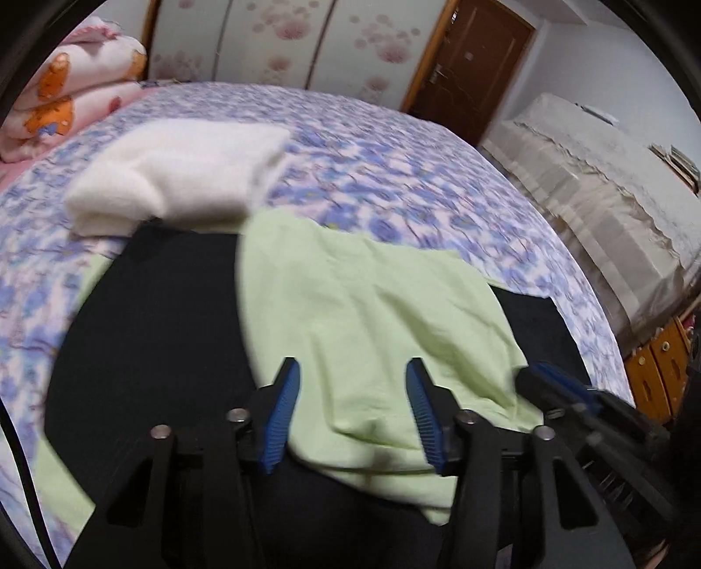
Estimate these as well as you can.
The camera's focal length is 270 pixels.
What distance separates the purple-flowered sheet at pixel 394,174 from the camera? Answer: 47.0 cm
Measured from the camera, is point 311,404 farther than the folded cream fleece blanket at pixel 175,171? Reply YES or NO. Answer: NO
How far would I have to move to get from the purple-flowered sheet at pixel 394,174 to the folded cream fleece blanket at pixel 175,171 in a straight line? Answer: 38.0 cm
